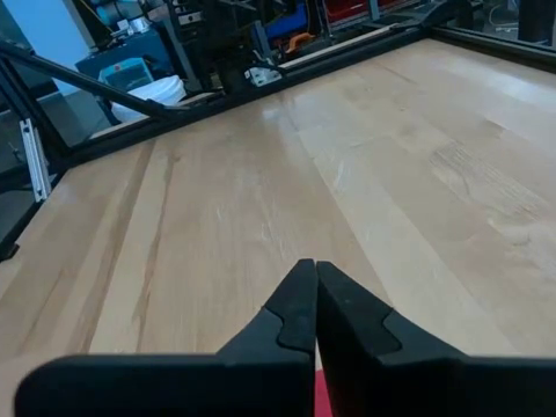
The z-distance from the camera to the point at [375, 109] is 509 mm.
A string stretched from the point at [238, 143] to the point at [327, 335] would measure 497 mm.
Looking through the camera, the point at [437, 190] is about 329 mm away.
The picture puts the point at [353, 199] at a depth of 356 mm.
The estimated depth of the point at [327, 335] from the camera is 85 mm.
